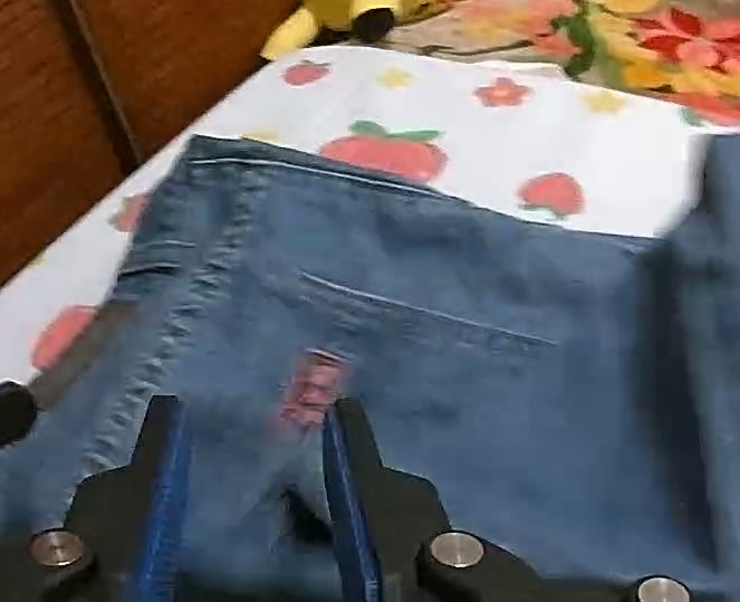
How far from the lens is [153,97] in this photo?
0.923 metres

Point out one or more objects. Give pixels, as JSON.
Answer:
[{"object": "pants", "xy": [484, 410]}]

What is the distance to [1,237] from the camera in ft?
2.660

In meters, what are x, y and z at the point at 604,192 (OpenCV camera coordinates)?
(0.110, -0.048, 0.306)

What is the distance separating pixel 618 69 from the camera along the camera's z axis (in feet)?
2.882

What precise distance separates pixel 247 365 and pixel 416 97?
0.216 metres

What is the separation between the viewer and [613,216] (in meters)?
0.295

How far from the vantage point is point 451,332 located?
0.797 ft

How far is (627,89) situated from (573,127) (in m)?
0.586

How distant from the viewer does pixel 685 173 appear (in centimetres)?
30.4

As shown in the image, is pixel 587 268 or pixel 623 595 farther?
pixel 587 268

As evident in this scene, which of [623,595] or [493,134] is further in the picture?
[493,134]

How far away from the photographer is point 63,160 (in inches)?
33.53

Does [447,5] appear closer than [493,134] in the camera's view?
No

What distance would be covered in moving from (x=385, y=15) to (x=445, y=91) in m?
0.602

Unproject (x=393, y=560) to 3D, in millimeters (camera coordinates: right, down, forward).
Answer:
(4, 31, 79)

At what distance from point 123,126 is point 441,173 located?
2.304 ft

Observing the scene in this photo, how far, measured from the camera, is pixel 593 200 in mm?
304
